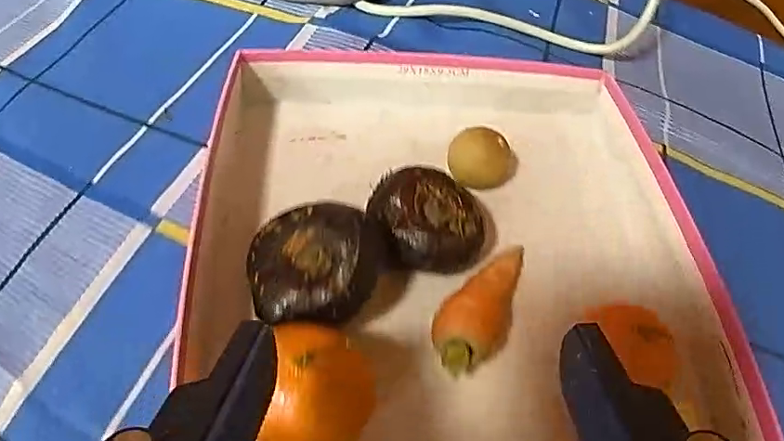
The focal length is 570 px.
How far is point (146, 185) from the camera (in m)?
0.232
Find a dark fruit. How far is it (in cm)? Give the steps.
Pixel: (315, 260)
Endpoints: (246, 263), (384, 263)
Size in pixels = 384 - 246 = 138 px
Real size ≈ 4.7 cm
Distance = focal length · real size / size in pixels = 570 · 4.7 / 138 = 19.4 cm
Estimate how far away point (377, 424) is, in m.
0.172
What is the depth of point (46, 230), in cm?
20.6
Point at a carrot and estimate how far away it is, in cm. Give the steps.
Pixel: (469, 327)
Endpoints: (462, 285), (507, 333)
Size in pixels = √((507 - 462)² + (333 - 285)²) = 66 px
Real size ≈ 2.3 cm
Distance = focal length · real size / size in pixels = 570 · 2.3 / 66 = 19.9 cm
